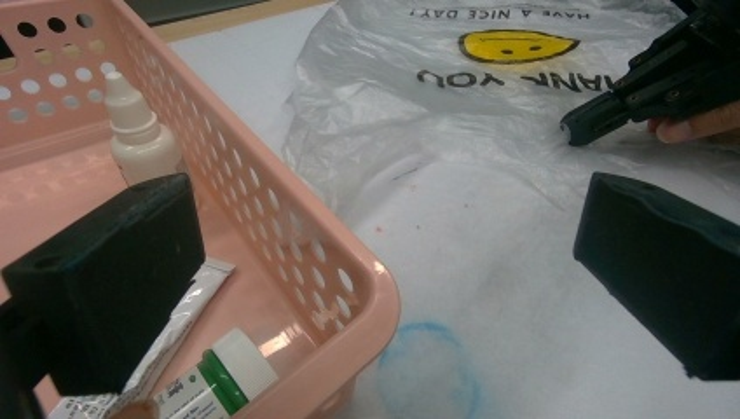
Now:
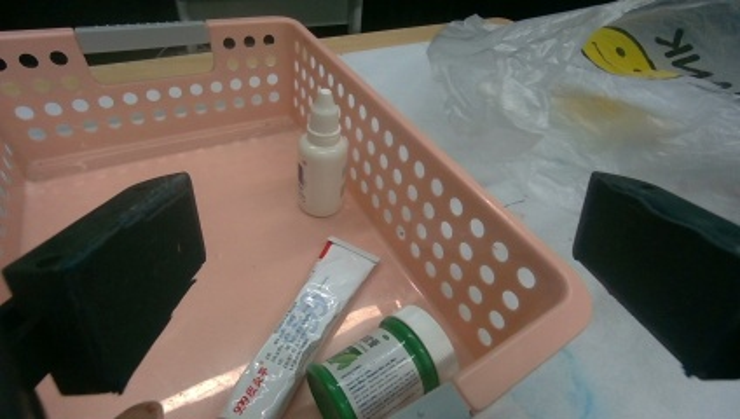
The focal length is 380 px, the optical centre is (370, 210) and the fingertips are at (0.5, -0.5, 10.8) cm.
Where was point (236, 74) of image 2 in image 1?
[53, 68]
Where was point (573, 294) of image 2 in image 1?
[378, 299]
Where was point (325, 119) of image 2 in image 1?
[127, 111]
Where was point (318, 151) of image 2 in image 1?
[137, 150]
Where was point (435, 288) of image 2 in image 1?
[292, 294]
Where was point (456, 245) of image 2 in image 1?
[289, 245]
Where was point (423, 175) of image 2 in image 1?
[241, 165]
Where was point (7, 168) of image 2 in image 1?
out of view
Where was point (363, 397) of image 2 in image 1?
out of view
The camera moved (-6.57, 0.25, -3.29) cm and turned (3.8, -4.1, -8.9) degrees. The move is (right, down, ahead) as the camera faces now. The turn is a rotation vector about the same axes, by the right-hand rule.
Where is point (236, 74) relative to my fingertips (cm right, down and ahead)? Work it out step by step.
Match in image 1: (53, 68)
Lens distortion: small
Corrected for the turn = (53, 68) rotated by (-3.8, 4.1, 8.9) degrees = (125, 61)
Shift in x = 125 - 236 = -111 px
Pixels from centre = 125 - 370 = -245 px
Depth = (focal length * move right - pixels from centre * move ahead) / shift = (380 * (-6.57) - (-245) * (-3.29)) / (-111) = (-2496.6 - 806.05) / (-111) = -3302.65 / (-111) = 29.8 cm
Right of the camera = (x - centre x) * depth / focal length = (236 - 370) * 29.8 / 380 = -10.5 cm
Down from the camera = (y - centre y) * depth / focal length = (74 - 210) * 29.8 / 380 = -10.7 cm
From the fingertips = (right, down, depth) - fingertips = (-10.5, -10.7, 29.8) - (0.5, -0.5, 10.8) = (-11.0, -10.2, 19.0) cm
Between the fingers? no
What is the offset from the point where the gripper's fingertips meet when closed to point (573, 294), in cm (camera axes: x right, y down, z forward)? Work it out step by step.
Match in image 1: (378, 299)
Lens distortion: small
Corrected for the turn = (378, 299) rotated by (-3.8, 4.1, 8.9) degrees = (389, 329)
Shift in x = 389 - 573 = -184 px
Pixels from centre = 389 - 370 = 19 px
Depth = (focal length * move right - pixels from centre * move ahead) / shift = (380 * (-6.57) - 19 * (-3.29)) / (-184) = (-2496.6 - (-62.51)) / (-184) = -2434.09 / (-184) = 13.2 cm
Right of the camera = (x - centre x) * depth / focal length = (573 - 370) * 13.2 / 380 = 7.1 cm
Down from the camera = (y - centre y) * depth / focal length = (294 - 210) * 13.2 / 380 = 2.9 cm
From the fingertips = (right, down, depth) - fingertips = (7.1, 2.9, 13.2) - (0.5, -0.5, 10.8) = (6.6, 3.4, 2.4) cm
Between the fingers? no
